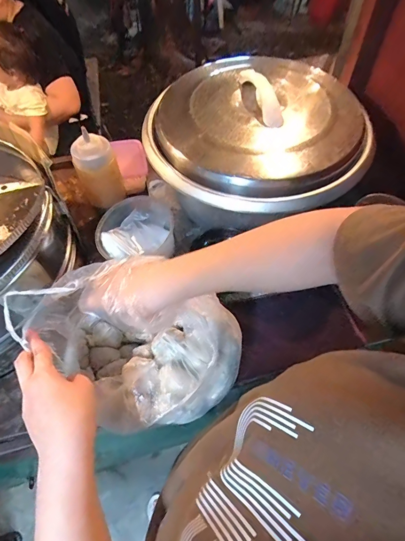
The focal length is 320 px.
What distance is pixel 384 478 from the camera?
167mm

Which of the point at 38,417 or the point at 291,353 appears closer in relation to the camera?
the point at 38,417

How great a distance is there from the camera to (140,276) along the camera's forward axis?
0.40 m

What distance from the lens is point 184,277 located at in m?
0.41

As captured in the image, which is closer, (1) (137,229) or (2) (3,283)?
(2) (3,283)

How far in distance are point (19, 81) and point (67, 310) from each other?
1.15 m

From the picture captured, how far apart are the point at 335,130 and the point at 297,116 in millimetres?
75

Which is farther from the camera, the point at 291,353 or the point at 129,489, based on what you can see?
the point at 129,489

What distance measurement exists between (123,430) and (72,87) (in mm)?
1399

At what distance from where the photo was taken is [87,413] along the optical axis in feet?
1.09

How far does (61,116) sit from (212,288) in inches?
50.50

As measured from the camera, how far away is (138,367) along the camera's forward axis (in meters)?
0.42

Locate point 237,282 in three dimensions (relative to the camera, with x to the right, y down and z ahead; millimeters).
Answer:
(45, 15, 412)

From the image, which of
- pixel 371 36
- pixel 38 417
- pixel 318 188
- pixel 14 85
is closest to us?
pixel 38 417

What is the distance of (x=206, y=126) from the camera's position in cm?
54.6

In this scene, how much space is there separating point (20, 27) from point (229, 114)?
1.03 meters

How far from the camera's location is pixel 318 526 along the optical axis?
0.585 feet

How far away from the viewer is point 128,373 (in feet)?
1.37

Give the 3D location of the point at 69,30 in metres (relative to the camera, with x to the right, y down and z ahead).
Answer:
(-0.736, -1.328, 1.783)

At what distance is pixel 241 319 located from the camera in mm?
574

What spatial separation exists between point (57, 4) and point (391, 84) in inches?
68.34

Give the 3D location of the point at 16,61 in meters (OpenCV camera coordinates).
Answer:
(-0.669, -0.750, 1.154)

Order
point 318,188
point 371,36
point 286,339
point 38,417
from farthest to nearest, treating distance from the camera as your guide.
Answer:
point 371,36
point 286,339
point 318,188
point 38,417
